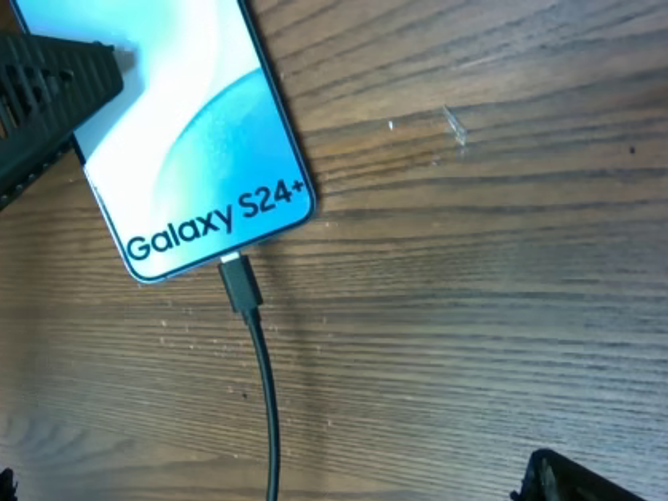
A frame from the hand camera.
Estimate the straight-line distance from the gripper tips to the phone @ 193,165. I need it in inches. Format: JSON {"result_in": 5.4}
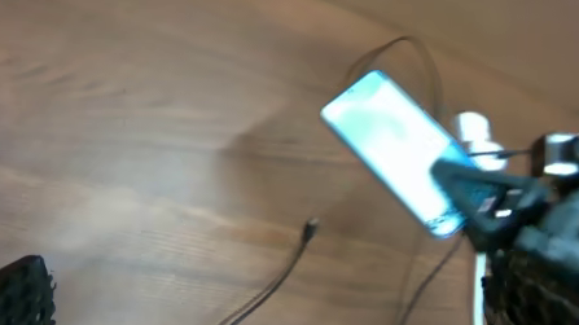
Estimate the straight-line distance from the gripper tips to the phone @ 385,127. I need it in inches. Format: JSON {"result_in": 12.5}
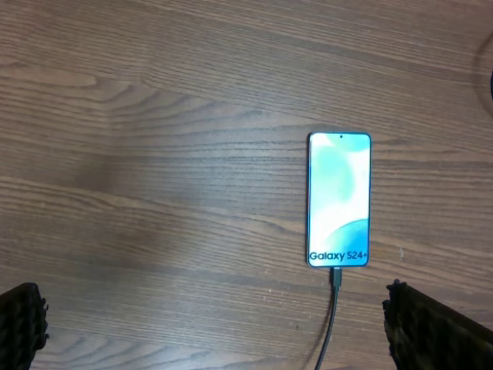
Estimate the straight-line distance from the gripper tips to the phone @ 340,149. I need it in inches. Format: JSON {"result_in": 13.3}
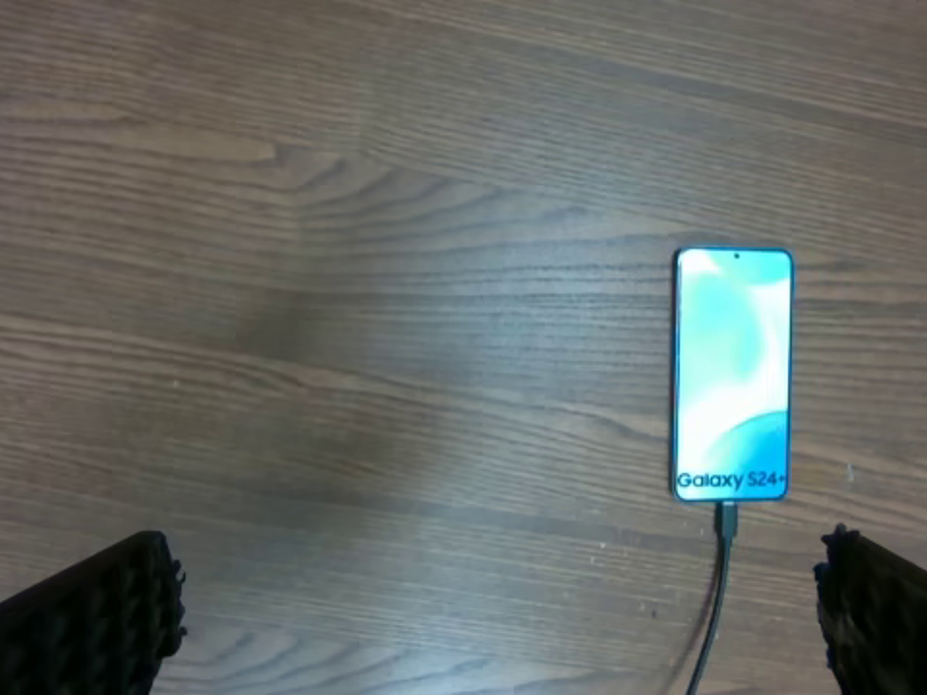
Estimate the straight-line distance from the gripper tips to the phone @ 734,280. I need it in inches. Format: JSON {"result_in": 13.3}
